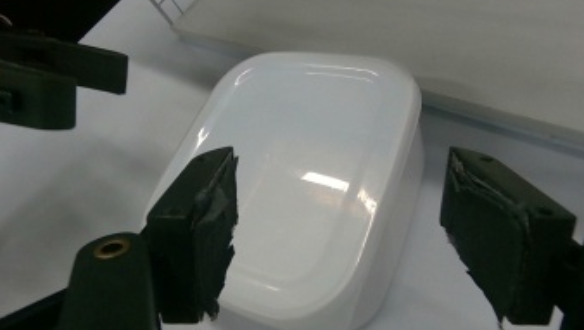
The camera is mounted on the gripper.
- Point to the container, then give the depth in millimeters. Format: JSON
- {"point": [306, 180], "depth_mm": 156}
